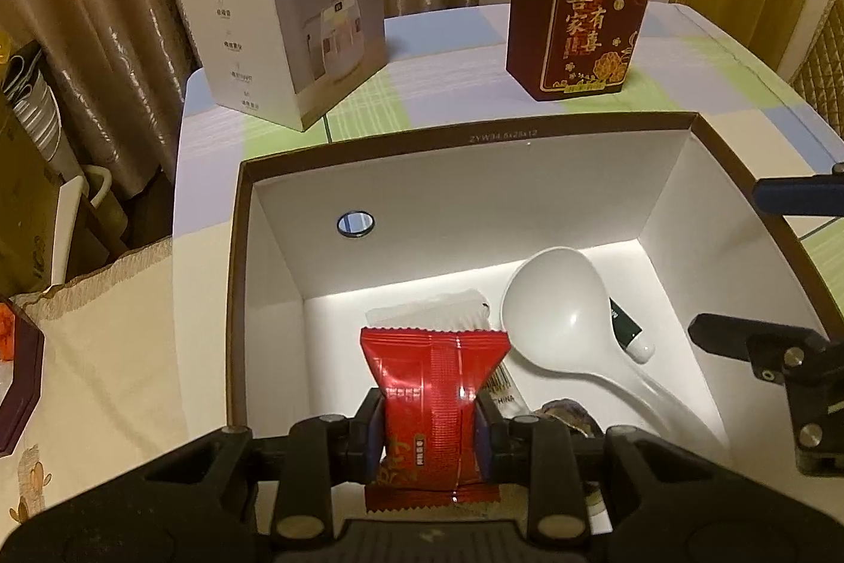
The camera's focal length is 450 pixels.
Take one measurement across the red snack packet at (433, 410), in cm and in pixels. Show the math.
Actual size ≈ 5.4 cm
Endpoints: (431, 491), (435, 332)
Apparent size = √((435 − 431)² + (491 − 332)²) = 159 px
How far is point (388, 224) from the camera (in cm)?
23.8
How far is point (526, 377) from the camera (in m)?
0.252
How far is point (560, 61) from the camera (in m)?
0.358
